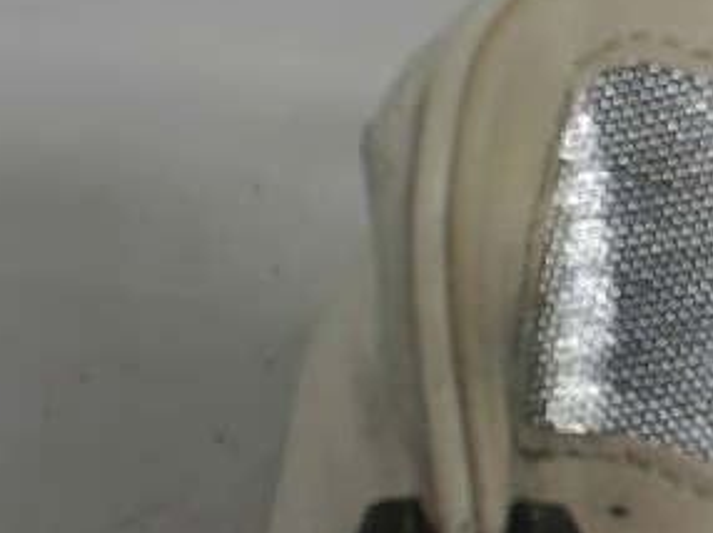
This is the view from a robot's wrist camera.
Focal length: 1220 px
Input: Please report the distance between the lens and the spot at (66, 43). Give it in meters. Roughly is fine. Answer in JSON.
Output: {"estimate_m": 0.28}
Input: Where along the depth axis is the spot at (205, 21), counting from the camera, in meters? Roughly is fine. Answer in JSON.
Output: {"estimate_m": 0.28}
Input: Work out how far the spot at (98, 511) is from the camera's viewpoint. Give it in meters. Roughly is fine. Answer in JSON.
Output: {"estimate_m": 0.25}
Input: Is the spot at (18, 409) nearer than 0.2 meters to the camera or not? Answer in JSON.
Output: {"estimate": false}
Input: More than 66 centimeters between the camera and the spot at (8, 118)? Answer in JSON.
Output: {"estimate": false}
